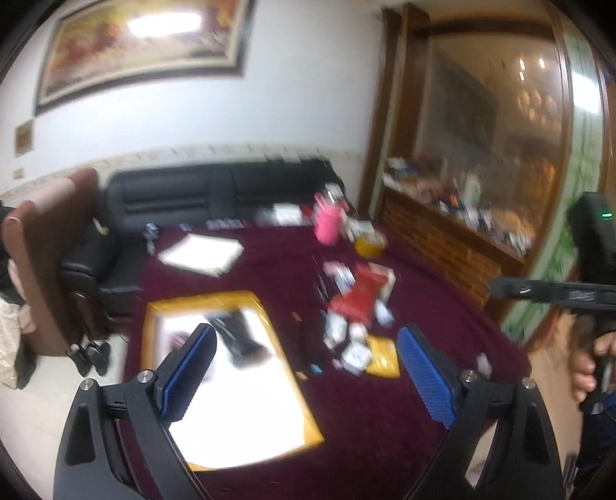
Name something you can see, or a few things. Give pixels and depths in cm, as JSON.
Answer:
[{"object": "red packet", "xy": [358, 300], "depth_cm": 48.7}, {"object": "dark red table", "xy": [385, 404], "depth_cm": 33.0}, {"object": "black sofa", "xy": [216, 192], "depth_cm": 146.2}, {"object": "yellow-rimmed tray", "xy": [154, 308], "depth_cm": 38.5}, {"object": "wooden cabinet", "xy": [443, 239], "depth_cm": 119.9}, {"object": "pink bottle", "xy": [327, 223], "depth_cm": 77.0}]

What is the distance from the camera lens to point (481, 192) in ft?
3.574

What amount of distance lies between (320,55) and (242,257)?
1820mm

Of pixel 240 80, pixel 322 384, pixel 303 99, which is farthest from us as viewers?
pixel 303 99

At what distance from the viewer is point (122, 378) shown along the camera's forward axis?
0.272 meters

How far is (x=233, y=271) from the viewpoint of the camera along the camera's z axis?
60.4cm

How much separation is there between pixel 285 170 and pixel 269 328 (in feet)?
4.862

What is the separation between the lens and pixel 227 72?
49.26 inches

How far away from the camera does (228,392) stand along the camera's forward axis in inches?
12.43

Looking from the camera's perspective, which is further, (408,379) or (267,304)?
(267,304)

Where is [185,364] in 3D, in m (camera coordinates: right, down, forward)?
(-0.047, 0.040, 0.075)

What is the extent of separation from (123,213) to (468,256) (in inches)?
83.09

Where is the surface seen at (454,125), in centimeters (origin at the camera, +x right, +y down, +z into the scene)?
(98.3, -89.2, 117.8)

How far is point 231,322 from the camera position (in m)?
0.405

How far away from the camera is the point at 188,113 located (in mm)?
1310

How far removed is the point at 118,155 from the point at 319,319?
1.838 meters

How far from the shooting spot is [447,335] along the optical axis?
0.487 metres

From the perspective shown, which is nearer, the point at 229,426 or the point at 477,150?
the point at 229,426
